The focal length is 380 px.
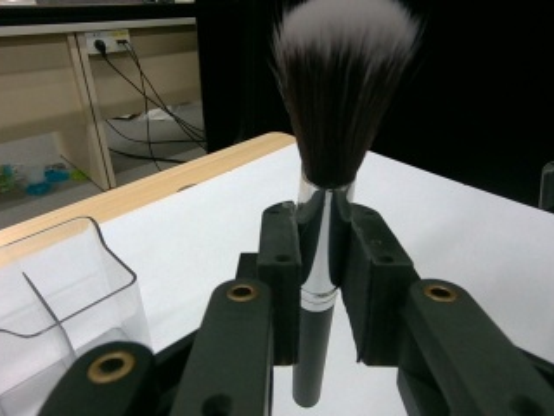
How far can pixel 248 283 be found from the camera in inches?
2.90

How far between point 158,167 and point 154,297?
1.757 meters

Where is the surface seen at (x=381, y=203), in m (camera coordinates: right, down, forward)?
(0.125, -0.005, 0.445)

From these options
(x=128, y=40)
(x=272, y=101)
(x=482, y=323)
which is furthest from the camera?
(x=128, y=40)

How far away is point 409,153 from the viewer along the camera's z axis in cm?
106.0

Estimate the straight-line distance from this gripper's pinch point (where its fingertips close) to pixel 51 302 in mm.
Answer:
201

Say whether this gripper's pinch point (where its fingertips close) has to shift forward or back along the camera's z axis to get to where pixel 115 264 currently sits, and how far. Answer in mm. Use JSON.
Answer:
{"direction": "forward", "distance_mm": 116}

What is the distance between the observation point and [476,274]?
344 millimetres

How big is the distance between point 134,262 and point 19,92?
140.0 cm

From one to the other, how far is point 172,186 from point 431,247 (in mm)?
337

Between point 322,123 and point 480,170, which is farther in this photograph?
point 480,170

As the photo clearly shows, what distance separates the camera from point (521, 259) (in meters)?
0.361

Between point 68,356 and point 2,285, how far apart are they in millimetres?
57

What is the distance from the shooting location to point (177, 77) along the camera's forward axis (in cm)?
174.3

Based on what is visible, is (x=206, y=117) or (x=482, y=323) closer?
(x=482, y=323)

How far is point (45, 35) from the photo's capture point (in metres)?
1.363

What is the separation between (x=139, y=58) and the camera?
1596 mm

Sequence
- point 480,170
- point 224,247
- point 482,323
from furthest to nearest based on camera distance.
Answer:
point 480,170 > point 224,247 > point 482,323

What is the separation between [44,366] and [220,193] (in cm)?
29.5

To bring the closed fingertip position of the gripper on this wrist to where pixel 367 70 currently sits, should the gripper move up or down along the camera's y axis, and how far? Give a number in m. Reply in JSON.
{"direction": "up", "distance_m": 0.035}

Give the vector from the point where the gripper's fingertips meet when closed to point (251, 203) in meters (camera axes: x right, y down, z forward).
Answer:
(-0.042, -0.013, 0.333)

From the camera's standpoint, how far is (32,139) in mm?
2123

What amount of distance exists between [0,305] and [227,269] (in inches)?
6.94

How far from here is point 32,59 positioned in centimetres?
137.1

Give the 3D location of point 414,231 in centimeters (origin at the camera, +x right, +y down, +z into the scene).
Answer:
(14.8, 2.5, 40.0)

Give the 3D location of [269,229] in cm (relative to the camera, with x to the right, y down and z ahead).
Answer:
(-0.2, 0.5, 9.3)

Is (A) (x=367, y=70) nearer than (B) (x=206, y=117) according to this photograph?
Yes
